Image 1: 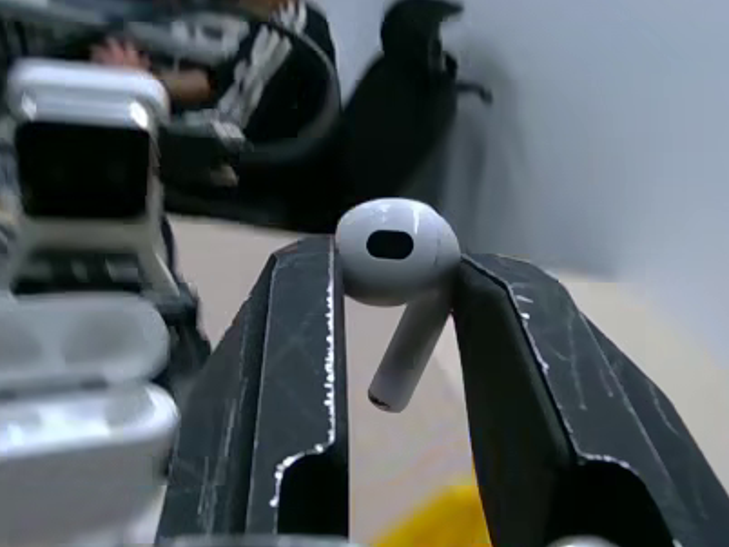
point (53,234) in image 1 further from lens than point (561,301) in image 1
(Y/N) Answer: Y
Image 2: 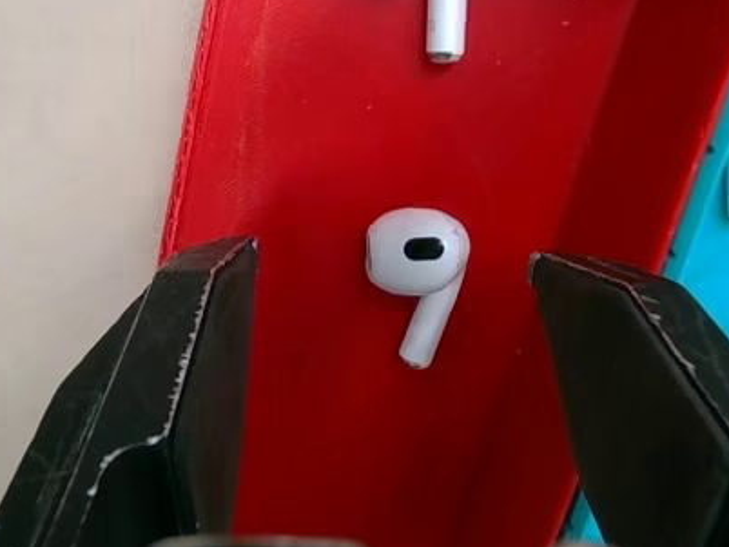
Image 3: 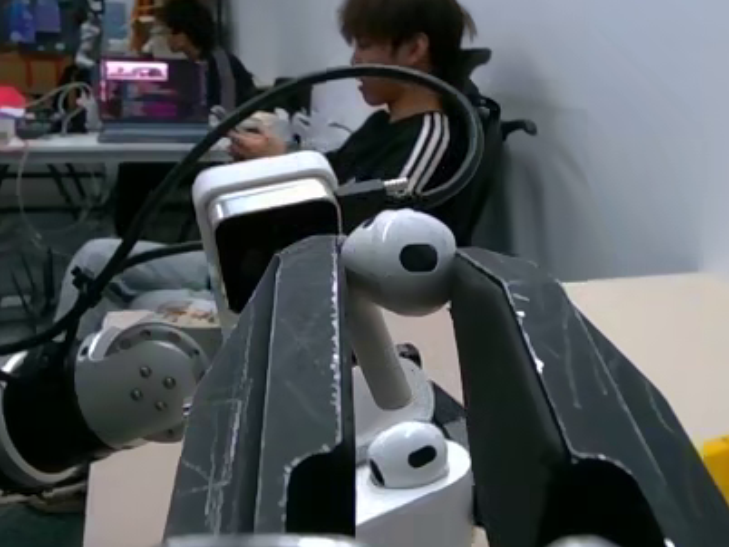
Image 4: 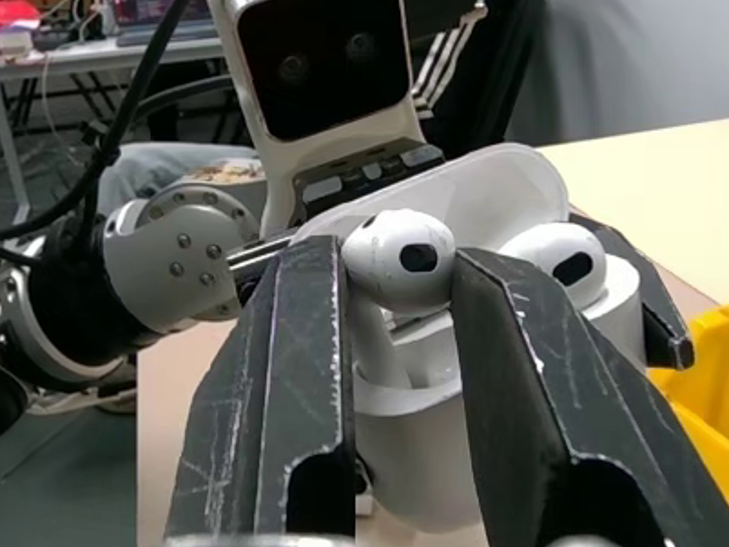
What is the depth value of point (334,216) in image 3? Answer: 23.3cm
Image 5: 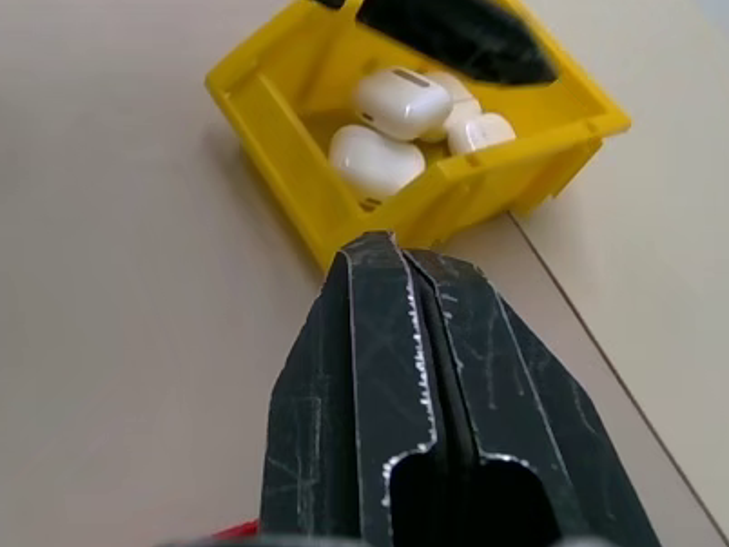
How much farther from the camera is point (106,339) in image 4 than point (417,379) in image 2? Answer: 15.1cm
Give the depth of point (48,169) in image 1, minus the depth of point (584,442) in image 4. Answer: 14.7cm
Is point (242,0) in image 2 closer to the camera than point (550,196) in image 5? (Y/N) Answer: Y
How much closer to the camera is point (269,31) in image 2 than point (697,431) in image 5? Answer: 26.5cm
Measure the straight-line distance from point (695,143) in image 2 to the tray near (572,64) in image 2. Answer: 3.1cm
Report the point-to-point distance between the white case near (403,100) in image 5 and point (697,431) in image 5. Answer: 22.9cm
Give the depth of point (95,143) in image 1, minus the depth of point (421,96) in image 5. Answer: -16.9cm
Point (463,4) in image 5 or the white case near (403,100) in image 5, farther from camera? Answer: the white case near (403,100) in image 5
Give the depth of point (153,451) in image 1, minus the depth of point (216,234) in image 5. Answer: -17.6cm
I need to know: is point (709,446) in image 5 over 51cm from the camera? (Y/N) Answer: N
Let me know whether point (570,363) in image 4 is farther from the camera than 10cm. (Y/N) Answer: N
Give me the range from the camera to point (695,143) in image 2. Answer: 9.8cm
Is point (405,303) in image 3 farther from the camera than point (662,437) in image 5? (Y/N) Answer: N
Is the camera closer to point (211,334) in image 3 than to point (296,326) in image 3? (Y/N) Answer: N
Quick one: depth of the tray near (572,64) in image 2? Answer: 12.1cm
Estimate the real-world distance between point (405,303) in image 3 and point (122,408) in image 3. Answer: 25.3cm
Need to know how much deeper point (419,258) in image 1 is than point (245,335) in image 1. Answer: 2.6cm
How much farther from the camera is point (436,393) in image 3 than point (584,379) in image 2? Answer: 14.8cm
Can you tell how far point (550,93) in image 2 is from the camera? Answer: 12.2cm
